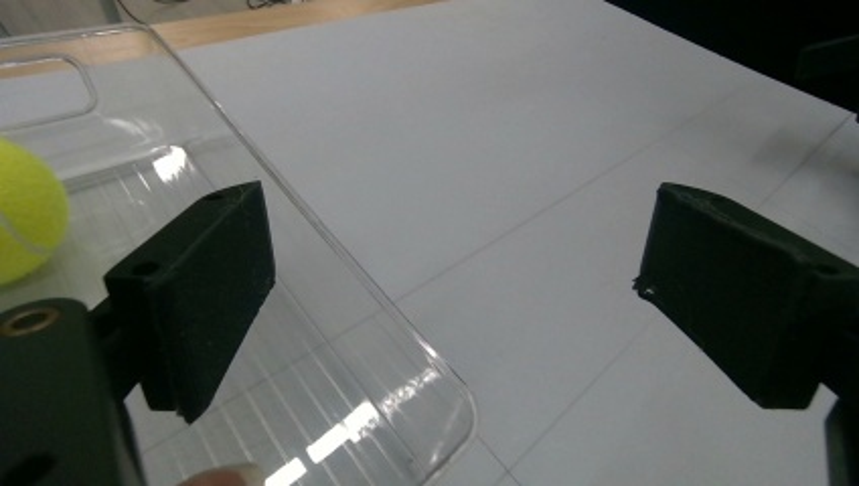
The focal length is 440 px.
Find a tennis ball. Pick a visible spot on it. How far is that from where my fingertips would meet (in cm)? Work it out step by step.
Where the fingertips would meet: pixel (448, 224), depth ≈ 10.8 cm
Tennis ball: pixel (33, 205), depth ≈ 17.8 cm
Ahead = object depth - fingertip depth = 17.8 - 10.8 = 7.0 cm
Right of the fingertips ≈ -16.7 cm
Down from the fingertips ≈ -1.1 cm
Distance = √(ahead² + right² + down²) = √(7.0² + (-16.7)² + (-1.1)²) = 18.1 cm
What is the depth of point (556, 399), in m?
0.201
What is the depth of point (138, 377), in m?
0.067
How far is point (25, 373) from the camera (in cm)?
5.1
